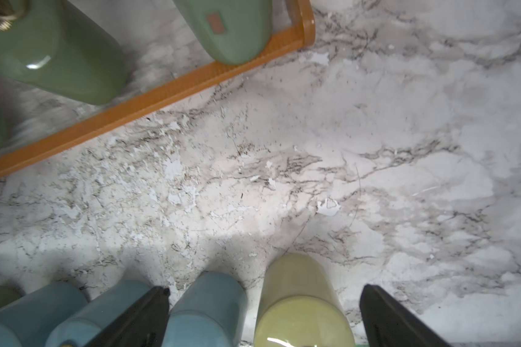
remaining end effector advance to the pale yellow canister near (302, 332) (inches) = 1.1
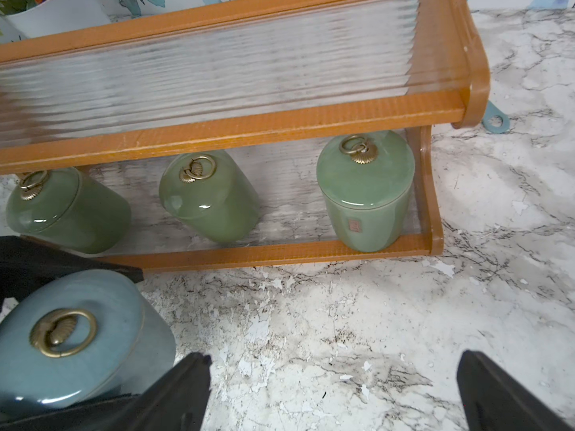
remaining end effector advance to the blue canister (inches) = 1.6
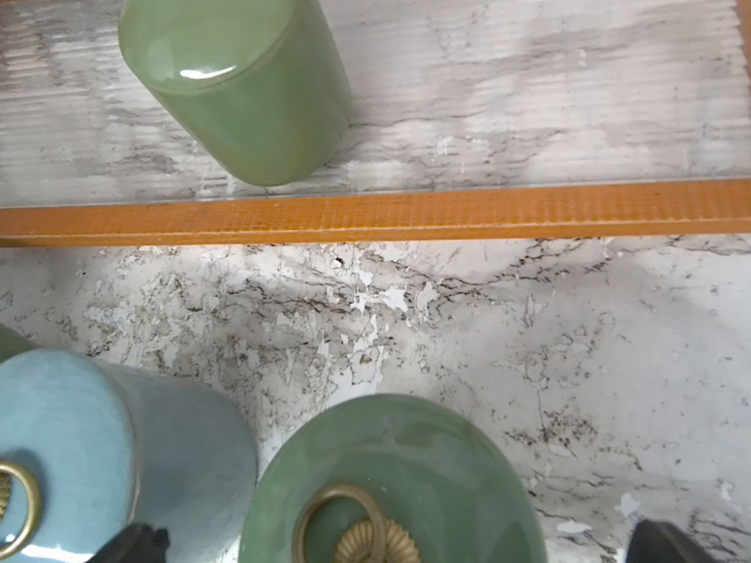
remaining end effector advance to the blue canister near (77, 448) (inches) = 1.6
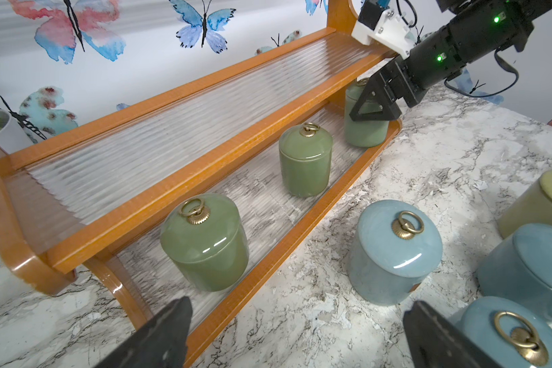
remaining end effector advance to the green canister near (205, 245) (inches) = 3.7
